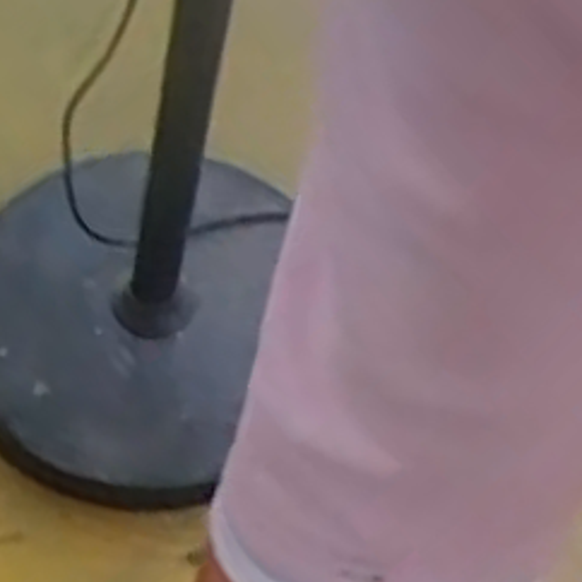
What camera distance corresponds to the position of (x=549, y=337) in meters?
0.333

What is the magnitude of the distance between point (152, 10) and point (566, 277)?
0.881 m

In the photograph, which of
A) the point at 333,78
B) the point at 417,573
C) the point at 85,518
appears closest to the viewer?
the point at 333,78

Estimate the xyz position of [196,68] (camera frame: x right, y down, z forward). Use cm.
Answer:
(-8.6, -20.0, 122.8)

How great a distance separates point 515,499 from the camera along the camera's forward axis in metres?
0.377

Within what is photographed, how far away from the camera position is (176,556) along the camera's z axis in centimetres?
140.2

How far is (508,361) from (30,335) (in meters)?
1.136

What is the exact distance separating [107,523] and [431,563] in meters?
1.065

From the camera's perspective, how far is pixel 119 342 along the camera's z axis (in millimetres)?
1475

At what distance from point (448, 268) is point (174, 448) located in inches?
42.65

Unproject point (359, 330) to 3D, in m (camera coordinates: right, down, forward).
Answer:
(0.018, 0.010, 0.358)

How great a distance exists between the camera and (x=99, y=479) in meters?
1.342

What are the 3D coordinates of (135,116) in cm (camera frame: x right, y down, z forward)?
(-15.3, -17.2, 135.0)

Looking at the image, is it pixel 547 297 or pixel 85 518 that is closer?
pixel 547 297

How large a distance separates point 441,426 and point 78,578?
3.543ft

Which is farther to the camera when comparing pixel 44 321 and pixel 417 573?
pixel 44 321

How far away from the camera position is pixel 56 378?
1423 mm

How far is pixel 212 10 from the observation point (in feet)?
3.729

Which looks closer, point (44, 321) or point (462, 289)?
point (462, 289)

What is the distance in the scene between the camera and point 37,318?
1437 mm

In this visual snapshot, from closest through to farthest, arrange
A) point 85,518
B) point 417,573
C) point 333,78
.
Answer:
point 333,78, point 417,573, point 85,518

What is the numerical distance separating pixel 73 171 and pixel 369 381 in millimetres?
1155

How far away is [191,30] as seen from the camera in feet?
3.871
